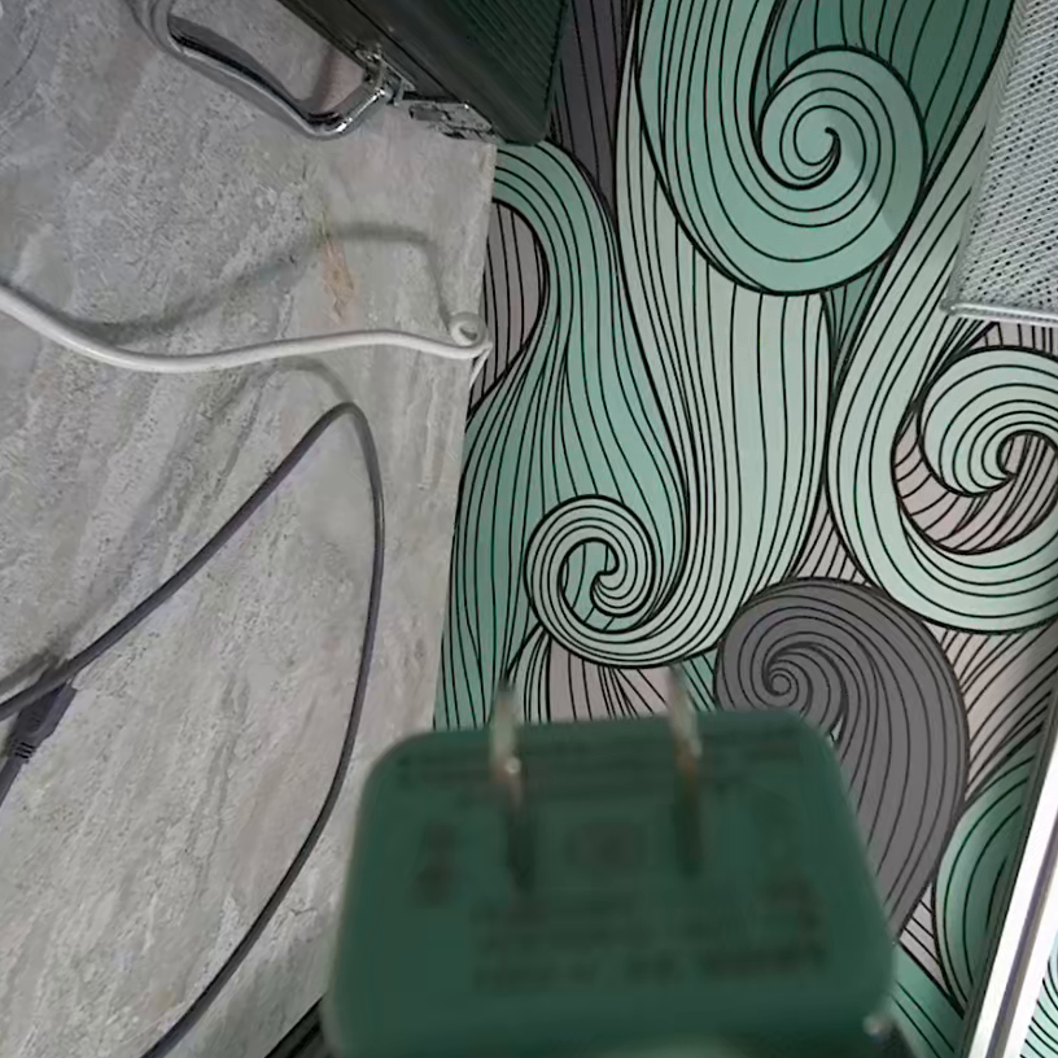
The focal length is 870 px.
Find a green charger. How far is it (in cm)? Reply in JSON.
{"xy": [611, 982], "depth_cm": 6.4}
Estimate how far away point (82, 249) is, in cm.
28.5
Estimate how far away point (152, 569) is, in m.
0.338
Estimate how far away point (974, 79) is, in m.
0.508
